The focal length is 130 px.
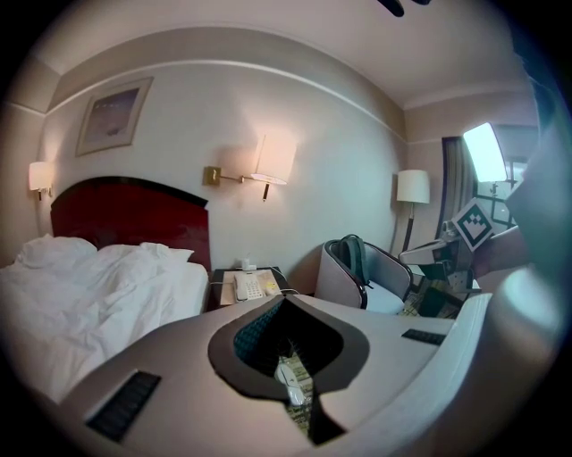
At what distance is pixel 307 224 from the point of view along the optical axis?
115.4 centimetres

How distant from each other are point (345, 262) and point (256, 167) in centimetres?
97.6

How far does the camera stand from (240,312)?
8.0 centimetres

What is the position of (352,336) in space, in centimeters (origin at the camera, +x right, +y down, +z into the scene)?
(3.5, 5.4, 5.0)

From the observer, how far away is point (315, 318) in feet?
0.23

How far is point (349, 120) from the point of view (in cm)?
107.6

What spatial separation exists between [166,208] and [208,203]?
0.30 m

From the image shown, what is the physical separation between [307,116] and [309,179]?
1.829 feet

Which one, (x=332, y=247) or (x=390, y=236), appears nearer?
(x=332, y=247)

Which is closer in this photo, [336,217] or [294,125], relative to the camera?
[294,125]

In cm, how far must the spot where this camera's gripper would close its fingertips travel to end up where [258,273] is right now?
94.6

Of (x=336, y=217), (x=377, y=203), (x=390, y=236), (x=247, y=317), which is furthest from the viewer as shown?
(x=390, y=236)

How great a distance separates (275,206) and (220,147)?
1.916 feet

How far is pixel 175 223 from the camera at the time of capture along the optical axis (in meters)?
0.80

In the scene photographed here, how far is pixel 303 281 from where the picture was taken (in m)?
1.28

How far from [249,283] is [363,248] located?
3.211ft

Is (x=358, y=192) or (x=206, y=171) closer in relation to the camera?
(x=206, y=171)

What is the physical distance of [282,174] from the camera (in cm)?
77.3

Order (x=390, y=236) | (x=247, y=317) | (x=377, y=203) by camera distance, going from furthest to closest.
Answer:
(x=390, y=236) → (x=377, y=203) → (x=247, y=317)

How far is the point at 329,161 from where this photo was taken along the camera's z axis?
1096 mm

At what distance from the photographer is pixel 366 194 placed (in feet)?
4.35

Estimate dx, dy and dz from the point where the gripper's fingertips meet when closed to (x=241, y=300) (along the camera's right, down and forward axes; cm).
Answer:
(-21.4, 33.9, 53.8)

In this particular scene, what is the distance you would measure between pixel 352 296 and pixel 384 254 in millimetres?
705

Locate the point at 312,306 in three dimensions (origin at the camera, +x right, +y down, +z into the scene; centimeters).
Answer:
(2.2, 5.7, 8.5)

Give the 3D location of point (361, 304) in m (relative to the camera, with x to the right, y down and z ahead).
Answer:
(0.454, 0.445, 0.634)

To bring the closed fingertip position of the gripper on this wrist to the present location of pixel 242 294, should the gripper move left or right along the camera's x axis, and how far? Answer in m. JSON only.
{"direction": "left", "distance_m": 0.213}

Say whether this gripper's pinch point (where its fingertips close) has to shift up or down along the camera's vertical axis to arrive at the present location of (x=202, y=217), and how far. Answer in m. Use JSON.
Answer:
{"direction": "up", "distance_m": 0.115}
